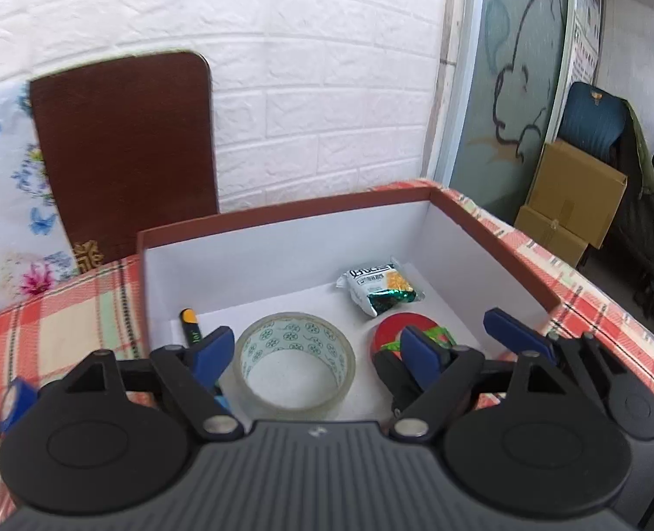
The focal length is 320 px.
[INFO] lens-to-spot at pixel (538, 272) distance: 39.9 centimeters.
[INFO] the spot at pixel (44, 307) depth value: 25.9 centimeters.
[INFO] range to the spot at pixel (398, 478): 4.7 centimeters.
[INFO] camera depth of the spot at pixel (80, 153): 25.7 centimeters.
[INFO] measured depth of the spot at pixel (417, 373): 12.0 centimeters.
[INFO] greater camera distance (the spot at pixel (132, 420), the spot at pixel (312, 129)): The spot at pixel (312, 129).
